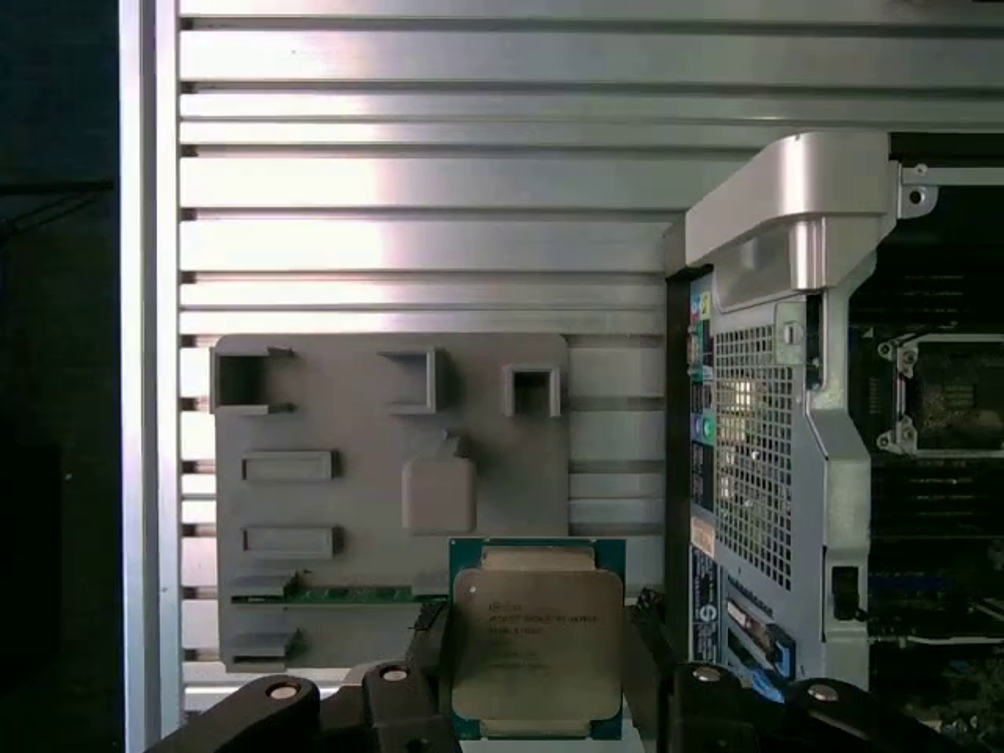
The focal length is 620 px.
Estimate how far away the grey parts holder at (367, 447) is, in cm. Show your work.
True size ≈ 21.5 cm
Opposite edges: (218, 501), (566, 496)
Size in pixels = √((566 − 218)² + (501 − 496)²) = 348 px
Distance from the camera = focal length × true size ÷ size in pixels = 620 × 21.5 ÷ 348 = 38.3 cm
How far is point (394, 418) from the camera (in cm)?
38.2
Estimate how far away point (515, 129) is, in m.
0.386
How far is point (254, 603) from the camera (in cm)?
36.0
